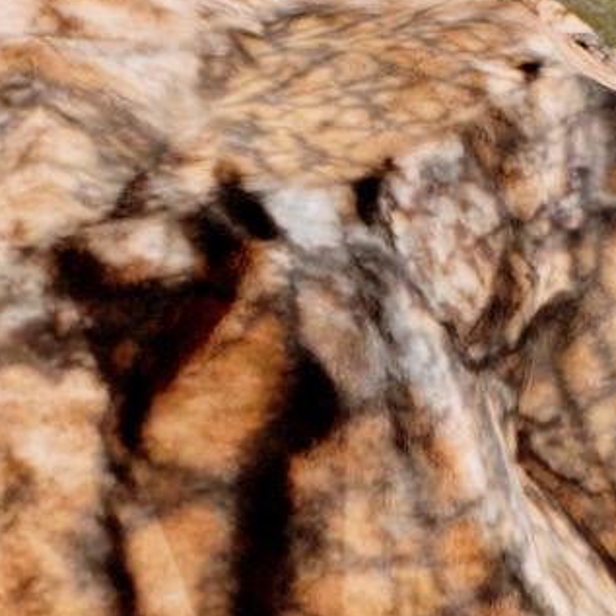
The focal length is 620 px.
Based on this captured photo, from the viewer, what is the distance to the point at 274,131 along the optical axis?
4681mm

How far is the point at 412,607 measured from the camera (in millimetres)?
3607

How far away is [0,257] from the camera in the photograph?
410 centimetres

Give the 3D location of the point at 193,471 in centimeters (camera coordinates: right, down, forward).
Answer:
(-64, 97, 387)

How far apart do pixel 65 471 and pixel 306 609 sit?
1650mm

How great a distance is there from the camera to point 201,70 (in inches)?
201

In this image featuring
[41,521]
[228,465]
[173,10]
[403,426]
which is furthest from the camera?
[173,10]

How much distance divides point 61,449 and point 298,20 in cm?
430

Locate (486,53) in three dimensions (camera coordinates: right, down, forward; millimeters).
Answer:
(1512, -2126, 5022)

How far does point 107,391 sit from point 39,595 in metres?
1.26

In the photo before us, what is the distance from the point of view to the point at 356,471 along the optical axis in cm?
349

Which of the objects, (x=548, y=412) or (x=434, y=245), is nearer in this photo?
(x=434, y=245)

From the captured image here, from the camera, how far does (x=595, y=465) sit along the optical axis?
184 inches

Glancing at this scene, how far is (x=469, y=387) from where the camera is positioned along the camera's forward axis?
3902 mm

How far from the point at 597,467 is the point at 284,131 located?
3.57m

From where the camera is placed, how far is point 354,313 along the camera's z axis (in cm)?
364

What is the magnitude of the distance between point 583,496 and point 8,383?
4104mm

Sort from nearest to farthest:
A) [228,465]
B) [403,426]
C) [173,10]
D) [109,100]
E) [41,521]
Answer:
[403,426]
[228,465]
[41,521]
[109,100]
[173,10]

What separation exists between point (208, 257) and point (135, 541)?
1.77 metres

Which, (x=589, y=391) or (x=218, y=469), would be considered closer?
(x=218, y=469)

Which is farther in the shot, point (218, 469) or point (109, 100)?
point (109, 100)

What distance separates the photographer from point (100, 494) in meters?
4.03

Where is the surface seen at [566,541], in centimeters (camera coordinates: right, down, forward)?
(199, 179, 446)
